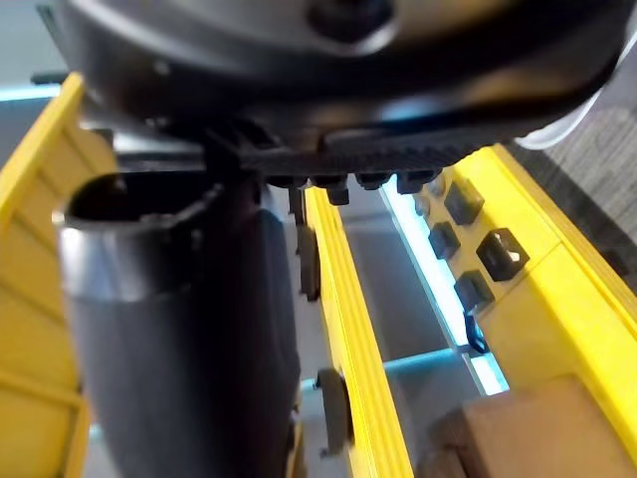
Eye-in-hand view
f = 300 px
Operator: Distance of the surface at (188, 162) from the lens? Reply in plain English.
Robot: Along the camera's viewing axis, the surface at (188, 162) is 5.2 cm out.
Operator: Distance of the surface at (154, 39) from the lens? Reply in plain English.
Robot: Along the camera's viewing axis, the surface at (154, 39) is 4.1 cm out.
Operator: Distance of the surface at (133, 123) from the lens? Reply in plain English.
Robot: Along the camera's viewing axis, the surface at (133, 123) is 5.3 cm out.
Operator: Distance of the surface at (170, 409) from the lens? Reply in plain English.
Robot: Along the camera's viewing axis, the surface at (170, 409) is 5.0 cm out.
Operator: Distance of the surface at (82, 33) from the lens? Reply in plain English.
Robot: Along the camera's viewing axis, the surface at (82, 33) is 4.0 cm out.
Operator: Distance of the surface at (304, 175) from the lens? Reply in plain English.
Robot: Along the camera's viewing axis, the surface at (304, 175) is 8.5 cm out.
